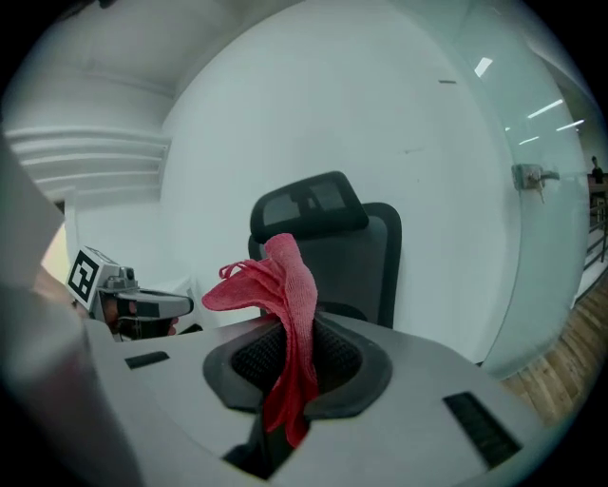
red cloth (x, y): column 283, row 319
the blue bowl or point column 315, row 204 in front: not in this picture
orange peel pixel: no orange peel visible
